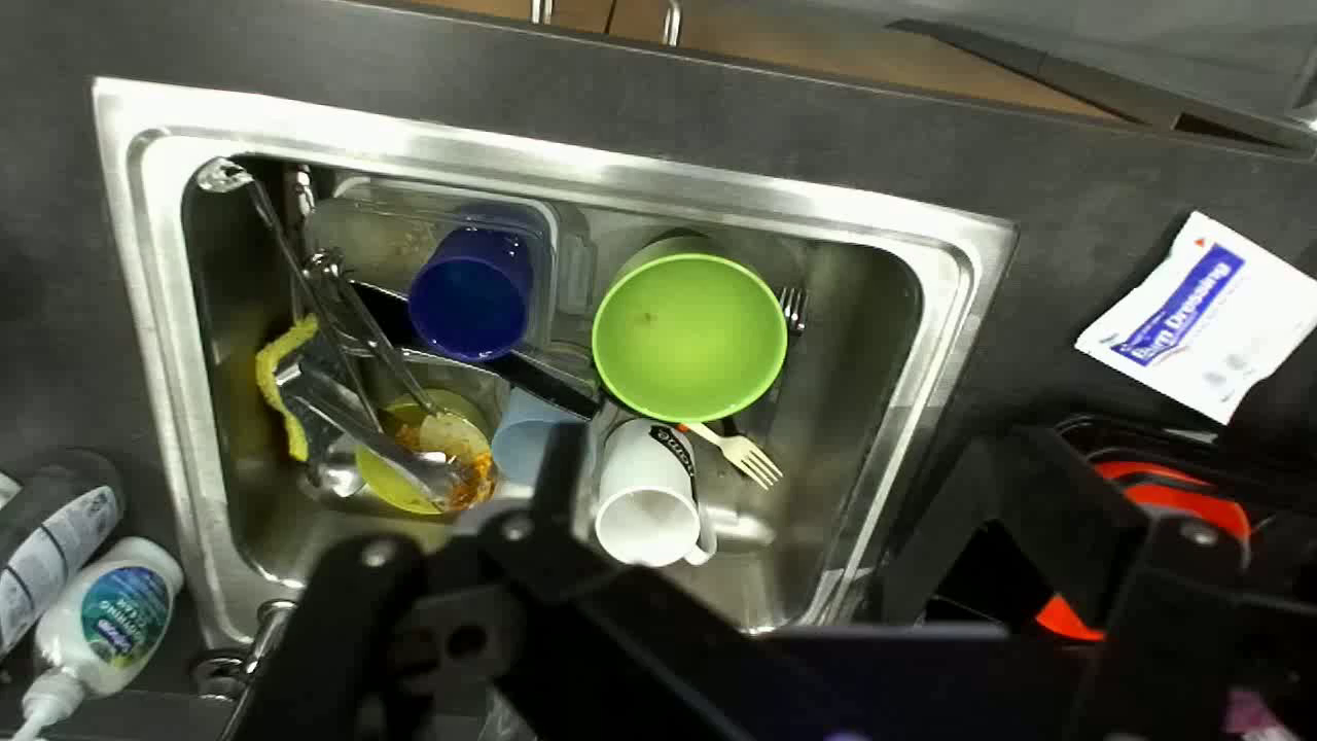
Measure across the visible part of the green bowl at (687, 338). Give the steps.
True size ≈ 13.7 cm
Edge pixels: (638, 412), (739, 264)
Size in pixels = √((739 - 638)² + (412 - 264)²) = 179 px
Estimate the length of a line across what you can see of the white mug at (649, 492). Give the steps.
True size ≈ 8.0 cm
Edge pixels: (598, 495), (694, 490)
Size in pixels = √((694 - 598)² + (495 - 490)²) = 96 px
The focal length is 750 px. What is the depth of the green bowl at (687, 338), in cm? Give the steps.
Depth = focal length × true size / size in pixels = 750 × 13.7 / 179 = 57.4 cm
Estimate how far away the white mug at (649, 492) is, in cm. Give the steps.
Depth = focal length × true size / size in pixels = 750 × 8.0 / 96 = 62.5 cm
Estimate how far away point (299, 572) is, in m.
0.638
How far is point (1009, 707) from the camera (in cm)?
8.3
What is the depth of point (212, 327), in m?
0.512
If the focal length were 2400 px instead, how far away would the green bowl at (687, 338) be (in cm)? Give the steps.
Depth = focal length × true size / size in pixels = 2400 × 13.7 / 179 = 183.7 cm
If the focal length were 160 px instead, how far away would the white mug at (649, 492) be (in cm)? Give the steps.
Depth = focal length × true size / size in pixels = 160 × 8.0 / 96 = 13.3 cm
